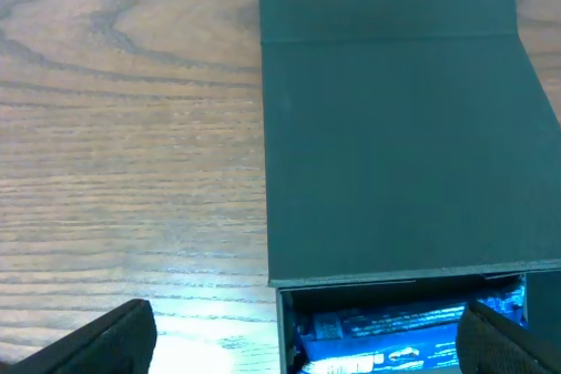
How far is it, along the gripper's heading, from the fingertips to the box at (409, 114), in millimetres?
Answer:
169mm.
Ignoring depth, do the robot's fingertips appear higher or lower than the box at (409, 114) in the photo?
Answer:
Lower.
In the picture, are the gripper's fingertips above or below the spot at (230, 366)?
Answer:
Above.
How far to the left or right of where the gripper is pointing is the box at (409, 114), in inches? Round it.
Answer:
Right: 3in.
